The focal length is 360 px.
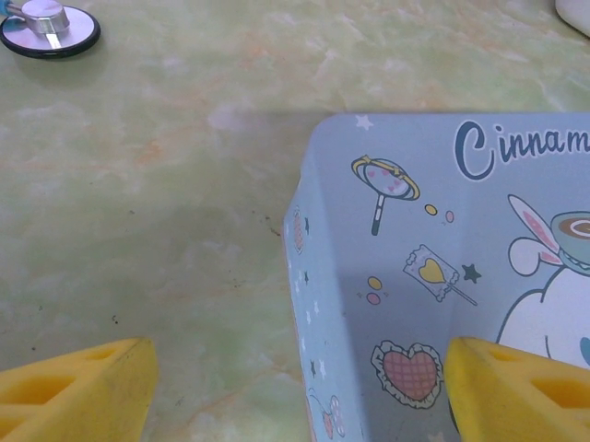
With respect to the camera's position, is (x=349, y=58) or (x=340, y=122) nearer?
(x=340, y=122)

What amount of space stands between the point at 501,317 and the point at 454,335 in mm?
16

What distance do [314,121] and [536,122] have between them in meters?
0.110

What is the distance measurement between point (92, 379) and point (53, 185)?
0.424 ft

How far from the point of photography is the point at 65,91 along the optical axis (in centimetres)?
18.3

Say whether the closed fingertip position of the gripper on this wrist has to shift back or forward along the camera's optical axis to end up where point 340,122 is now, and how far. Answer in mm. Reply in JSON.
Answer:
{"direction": "forward", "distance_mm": 18}

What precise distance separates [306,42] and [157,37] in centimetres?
9.0

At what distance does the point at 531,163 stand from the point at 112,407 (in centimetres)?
14.0

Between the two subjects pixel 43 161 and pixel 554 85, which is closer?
pixel 43 161

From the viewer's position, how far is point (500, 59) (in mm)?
260

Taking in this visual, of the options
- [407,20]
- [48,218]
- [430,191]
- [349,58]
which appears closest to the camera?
[430,191]

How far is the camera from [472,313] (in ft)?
0.326

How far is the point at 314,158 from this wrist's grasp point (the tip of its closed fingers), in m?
0.050

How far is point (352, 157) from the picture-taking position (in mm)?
109

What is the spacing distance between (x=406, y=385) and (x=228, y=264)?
0.326 ft

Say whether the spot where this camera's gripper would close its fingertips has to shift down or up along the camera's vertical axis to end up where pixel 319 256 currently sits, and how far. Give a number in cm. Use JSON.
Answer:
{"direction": "up", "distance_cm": 1.9}

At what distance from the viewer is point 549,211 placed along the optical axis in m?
0.117

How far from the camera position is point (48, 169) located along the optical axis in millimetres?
167

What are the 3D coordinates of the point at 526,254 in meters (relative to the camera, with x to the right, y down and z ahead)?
(0.071, 0.010, 0.109)

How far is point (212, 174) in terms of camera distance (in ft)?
0.597

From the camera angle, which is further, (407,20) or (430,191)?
(407,20)

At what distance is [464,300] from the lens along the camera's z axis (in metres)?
0.100

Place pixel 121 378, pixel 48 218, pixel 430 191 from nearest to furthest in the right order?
pixel 121 378 → pixel 430 191 → pixel 48 218

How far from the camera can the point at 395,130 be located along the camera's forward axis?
0.116m

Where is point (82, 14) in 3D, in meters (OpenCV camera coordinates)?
(-0.115, -0.112, 0.194)

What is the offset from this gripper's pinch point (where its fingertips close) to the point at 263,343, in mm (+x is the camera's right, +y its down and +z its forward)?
(-15, 23, 62)

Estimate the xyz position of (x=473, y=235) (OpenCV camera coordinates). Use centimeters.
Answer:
(5.4, 0.4, 10.8)
